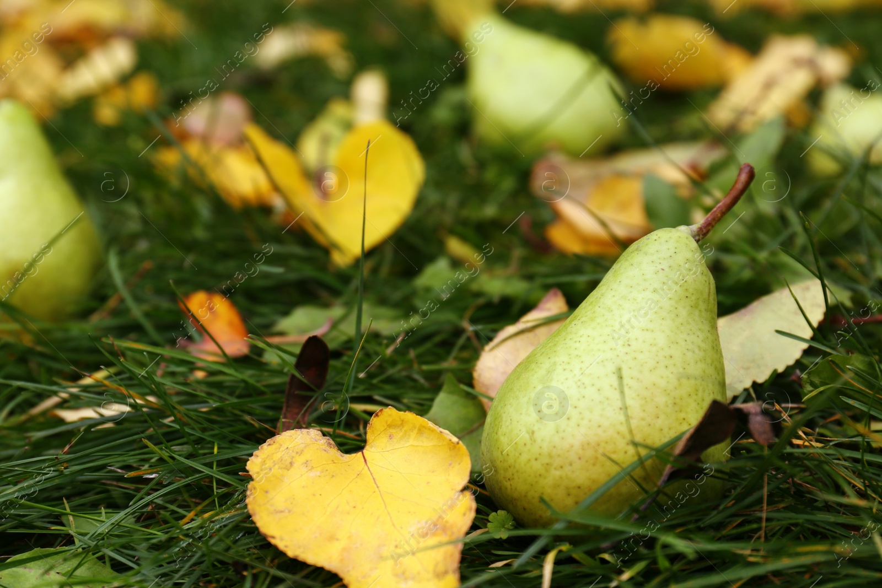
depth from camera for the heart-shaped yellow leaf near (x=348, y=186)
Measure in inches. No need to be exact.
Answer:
15in
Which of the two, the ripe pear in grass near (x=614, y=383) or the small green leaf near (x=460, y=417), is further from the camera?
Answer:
the small green leaf
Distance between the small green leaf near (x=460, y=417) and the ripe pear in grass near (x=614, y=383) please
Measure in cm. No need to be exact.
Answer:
6cm
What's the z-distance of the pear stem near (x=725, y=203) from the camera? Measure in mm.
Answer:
250mm
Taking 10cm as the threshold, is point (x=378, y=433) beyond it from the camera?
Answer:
yep
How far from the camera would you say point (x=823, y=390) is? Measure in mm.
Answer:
258mm
